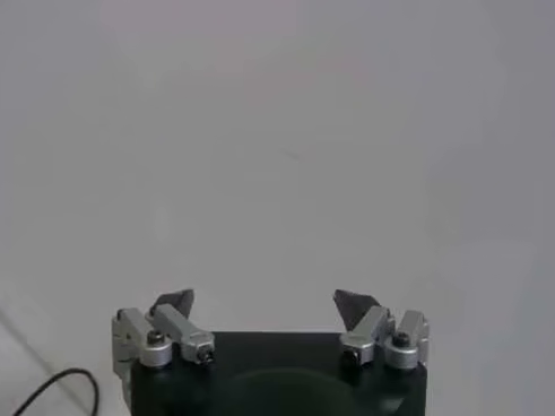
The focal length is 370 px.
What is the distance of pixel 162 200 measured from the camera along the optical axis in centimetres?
46.0

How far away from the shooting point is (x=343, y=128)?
14.33 inches

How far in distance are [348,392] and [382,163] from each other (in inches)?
10.01

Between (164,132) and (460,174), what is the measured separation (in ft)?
1.094

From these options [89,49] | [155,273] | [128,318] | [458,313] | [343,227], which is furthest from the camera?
[89,49]

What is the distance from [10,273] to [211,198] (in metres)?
0.453

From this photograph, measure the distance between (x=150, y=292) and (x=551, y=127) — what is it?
0.446m

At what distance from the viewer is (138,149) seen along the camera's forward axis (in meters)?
0.479

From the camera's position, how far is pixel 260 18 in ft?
1.320

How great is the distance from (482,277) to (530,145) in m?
0.112

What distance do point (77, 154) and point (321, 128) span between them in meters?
0.382

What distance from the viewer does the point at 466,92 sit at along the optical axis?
32.8 cm

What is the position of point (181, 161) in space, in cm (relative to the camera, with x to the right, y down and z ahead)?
(-11.9, -5.8, 44.7)

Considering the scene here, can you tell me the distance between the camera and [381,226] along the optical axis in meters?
0.347

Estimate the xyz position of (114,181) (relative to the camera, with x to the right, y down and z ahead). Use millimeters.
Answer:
(-227, -37, 499)

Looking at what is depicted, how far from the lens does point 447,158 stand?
0.333 m

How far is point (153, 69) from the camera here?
18.42 inches

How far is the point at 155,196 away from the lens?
46.5 centimetres

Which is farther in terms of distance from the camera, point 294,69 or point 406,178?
point 294,69

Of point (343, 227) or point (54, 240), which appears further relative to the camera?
point (54, 240)

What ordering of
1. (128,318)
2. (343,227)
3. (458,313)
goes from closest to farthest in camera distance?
(128,318) → (458,313) → (343,227)

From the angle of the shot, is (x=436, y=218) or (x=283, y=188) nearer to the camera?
(x=436, y=218)

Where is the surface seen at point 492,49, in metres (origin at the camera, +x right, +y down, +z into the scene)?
(0.178, -0.132, 0.321)
